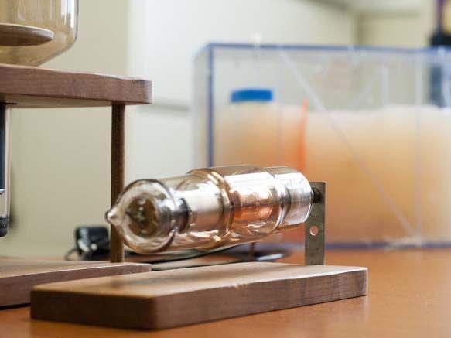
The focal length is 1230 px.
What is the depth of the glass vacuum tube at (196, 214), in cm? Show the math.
Endpoints: (105, 216), (312, 200)
Actual size ≈ 17.8 cm
Apparent size = sqrt((312 - 105)^2 + (216 - 200)^2) = 208 px
Distance from the camera = focal length * actual size / apparent size = 1230 * 17.8 / 208 = 105.3 cm
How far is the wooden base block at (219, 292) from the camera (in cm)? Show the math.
Endpoints: (31, 313), (368, 279)
Actual size ≈ 27.8 cm
Apparent size = sqrt((368 - 31)^2 + (313 - 279)^2) = 339 px
Distance from the camera = focal length * actual size / apparent size = 1230 * 27.8 / 339 = 100.9 cm
